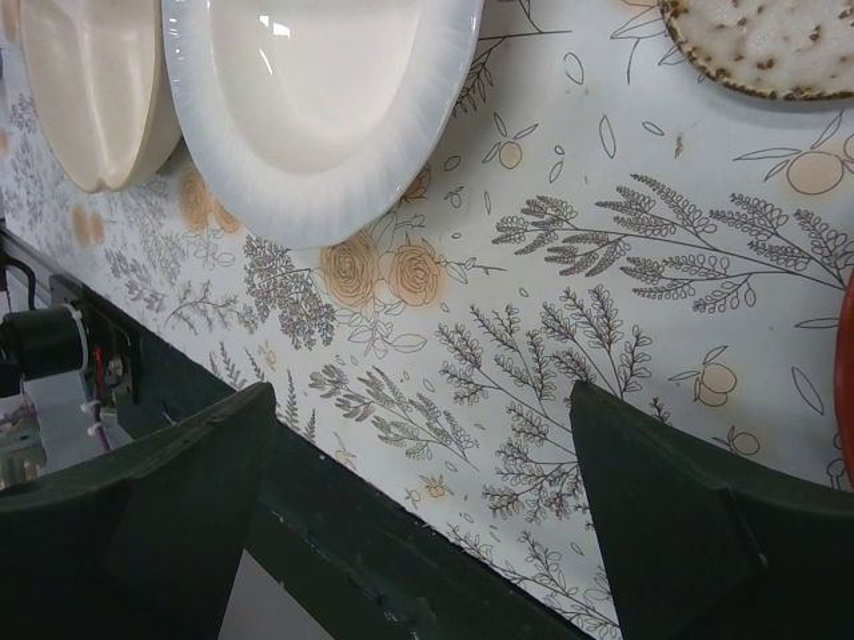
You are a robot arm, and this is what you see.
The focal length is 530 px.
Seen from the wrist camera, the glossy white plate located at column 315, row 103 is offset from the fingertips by 4.8 centimeters to the left.
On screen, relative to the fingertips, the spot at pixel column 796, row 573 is lower.
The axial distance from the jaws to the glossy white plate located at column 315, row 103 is 13.9 centimeters.
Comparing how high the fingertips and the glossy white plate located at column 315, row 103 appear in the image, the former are lower.
